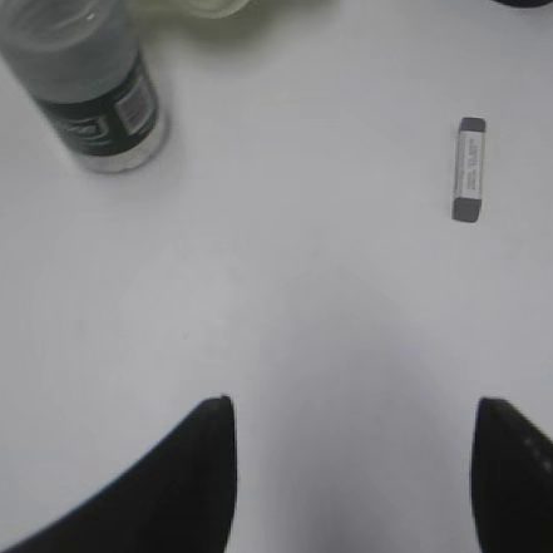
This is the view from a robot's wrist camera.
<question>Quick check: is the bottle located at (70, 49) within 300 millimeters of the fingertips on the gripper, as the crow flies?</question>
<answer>yes</answer>
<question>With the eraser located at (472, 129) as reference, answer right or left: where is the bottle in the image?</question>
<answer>left</answer>
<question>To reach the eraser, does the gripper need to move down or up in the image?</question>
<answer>up</answer>
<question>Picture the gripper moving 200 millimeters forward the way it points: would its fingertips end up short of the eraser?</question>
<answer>yes</answer>
